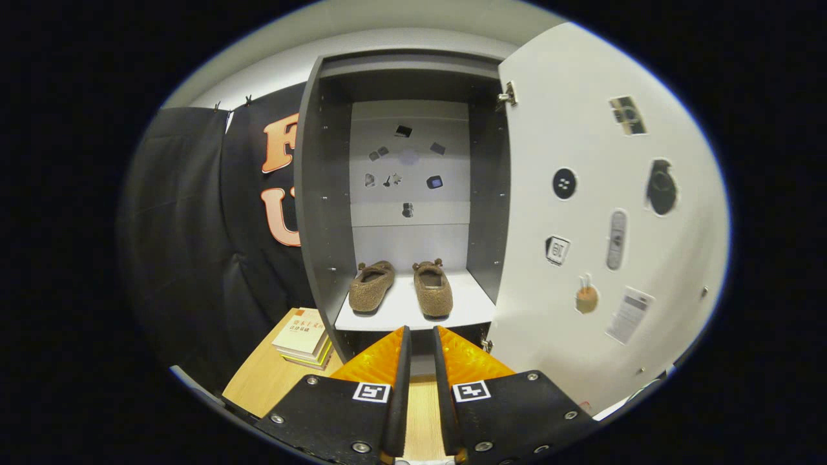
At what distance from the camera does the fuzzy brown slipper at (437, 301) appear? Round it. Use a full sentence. The fuzzy brown slipper at (437, 301) appears at a camera distance of 38 centimetres.
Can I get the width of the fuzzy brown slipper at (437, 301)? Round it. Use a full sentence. The fuzzy brown slipper at (437, 301) is roughly 7 centimetres across.
